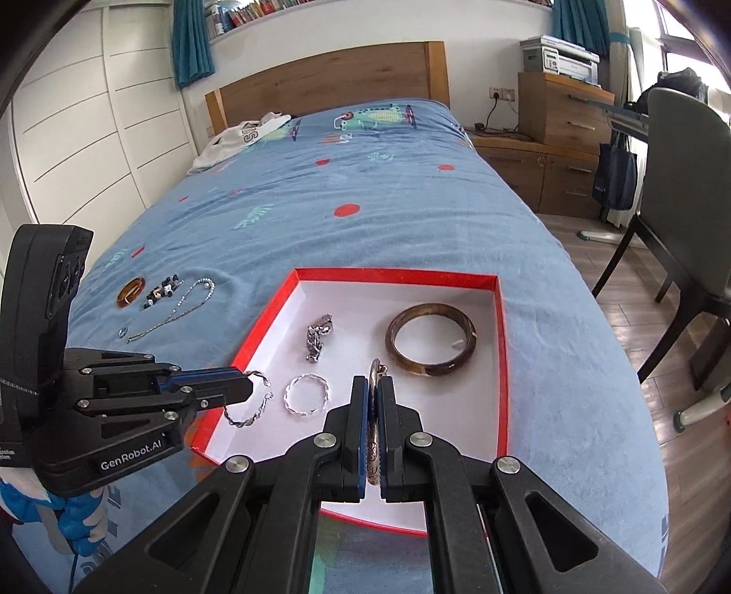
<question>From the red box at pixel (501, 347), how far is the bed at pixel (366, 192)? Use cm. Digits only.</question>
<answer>42.1</answer>
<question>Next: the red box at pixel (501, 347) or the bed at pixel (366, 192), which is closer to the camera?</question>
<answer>red box</answer>
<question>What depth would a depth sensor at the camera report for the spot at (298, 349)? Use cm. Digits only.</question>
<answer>25.7</answer>
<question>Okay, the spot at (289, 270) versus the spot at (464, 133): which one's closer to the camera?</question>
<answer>spot at (289, 270)</answer>
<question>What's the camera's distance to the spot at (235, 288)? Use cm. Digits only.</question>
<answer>33.2</answer>
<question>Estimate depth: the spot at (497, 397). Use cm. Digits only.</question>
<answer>17.3</answer>
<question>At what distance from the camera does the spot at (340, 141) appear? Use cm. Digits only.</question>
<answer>92.9</answer>
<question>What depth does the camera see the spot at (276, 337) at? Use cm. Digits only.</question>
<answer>26.3</answer>
